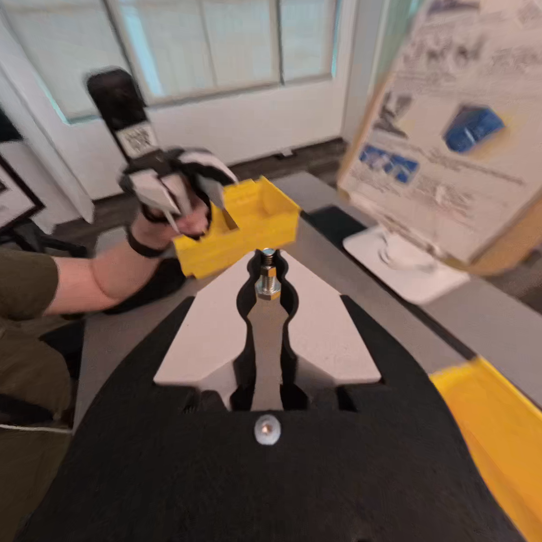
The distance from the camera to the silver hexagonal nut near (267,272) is fourteen centimetres.
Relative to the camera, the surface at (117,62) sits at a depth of two hundred two centimetres.
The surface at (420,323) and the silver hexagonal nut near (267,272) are thirty-nine centimetres apart.
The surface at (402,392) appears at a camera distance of six centimetres.
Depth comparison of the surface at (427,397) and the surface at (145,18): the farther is the surface at (145,18).
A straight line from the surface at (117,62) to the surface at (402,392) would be three hundred six centimetres long.
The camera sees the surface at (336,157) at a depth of two hundred ninety-three centimetres.
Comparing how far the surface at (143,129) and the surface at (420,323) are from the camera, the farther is the surface at (420,323).
